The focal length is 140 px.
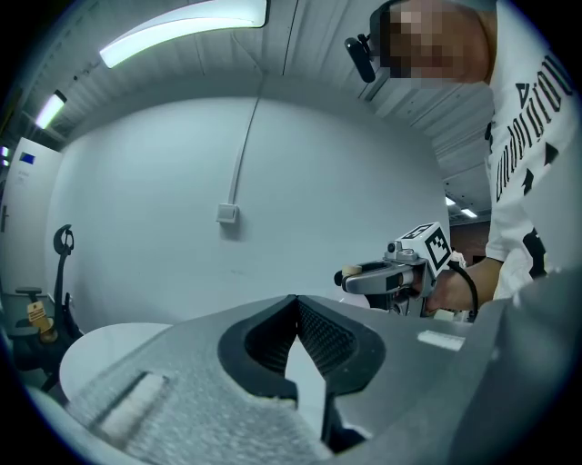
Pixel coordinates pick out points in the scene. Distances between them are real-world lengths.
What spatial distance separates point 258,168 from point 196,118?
61.7cm

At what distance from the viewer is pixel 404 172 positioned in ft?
2.92

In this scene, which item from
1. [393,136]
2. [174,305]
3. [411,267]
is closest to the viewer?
[411,267]

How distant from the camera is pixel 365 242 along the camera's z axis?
753 millimetres

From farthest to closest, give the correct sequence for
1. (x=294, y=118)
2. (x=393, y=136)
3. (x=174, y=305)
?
(x=393, y=136) → (x=294, y=118) → (x=174, y=305)

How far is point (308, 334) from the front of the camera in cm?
8.5

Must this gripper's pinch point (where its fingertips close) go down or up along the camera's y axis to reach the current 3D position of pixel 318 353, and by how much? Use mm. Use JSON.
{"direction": "down", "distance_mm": 29}

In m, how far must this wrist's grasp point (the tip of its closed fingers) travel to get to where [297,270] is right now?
0.58

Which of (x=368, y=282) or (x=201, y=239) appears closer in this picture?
(x=368, y=282)

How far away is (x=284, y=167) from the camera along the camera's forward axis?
27.84 inches

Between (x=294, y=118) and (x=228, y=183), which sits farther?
(x=294, y=118)

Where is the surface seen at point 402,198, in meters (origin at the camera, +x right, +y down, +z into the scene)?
(0.820, -0.241, 0.852)

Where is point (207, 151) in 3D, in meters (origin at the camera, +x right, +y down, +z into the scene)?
(-0.480, -0.453, 0.643)

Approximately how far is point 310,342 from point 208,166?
84.3 centimetres

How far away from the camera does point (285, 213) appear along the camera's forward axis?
2.245 ft

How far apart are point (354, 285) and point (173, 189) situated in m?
0.90

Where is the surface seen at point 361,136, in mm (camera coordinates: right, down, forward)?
(512, -700, 840)

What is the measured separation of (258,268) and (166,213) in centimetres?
57.7

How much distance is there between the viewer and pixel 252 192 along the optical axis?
0.67m

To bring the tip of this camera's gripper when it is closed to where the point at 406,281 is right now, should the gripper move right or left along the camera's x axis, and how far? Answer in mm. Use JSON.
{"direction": "right", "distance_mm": 151}

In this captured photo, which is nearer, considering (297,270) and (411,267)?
(411,267)

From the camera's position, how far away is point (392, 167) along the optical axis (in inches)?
34.05

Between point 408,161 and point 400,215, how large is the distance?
1.900 ft

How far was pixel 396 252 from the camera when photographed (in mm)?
201

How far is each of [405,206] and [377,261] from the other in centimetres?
94.9

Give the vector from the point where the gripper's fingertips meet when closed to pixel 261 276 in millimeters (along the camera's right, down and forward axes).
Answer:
(-158, 169, 525)

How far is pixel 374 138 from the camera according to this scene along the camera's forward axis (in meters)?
0.86
